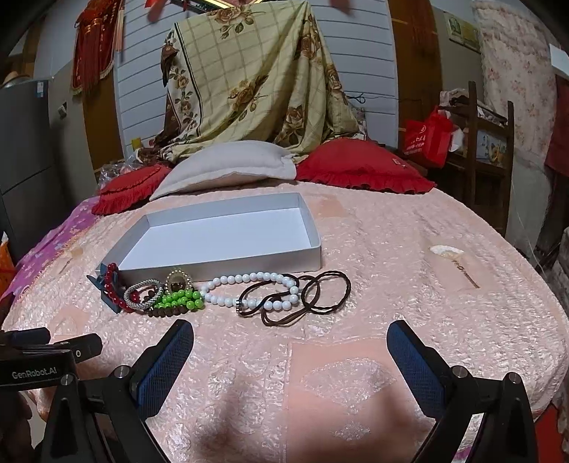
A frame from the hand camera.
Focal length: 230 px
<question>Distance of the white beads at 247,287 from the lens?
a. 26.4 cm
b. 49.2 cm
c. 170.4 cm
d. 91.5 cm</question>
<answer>a</answer>
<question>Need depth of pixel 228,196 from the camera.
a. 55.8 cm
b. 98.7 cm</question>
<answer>a</answer>
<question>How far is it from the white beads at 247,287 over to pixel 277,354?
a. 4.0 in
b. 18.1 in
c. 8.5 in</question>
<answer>a</answer>
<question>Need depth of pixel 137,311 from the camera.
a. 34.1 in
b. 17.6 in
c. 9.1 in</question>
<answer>c</answer>
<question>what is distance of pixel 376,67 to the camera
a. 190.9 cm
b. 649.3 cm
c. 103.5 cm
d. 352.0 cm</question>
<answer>c</answer>
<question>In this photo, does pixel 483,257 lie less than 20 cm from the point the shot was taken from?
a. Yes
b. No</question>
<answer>b</answer>
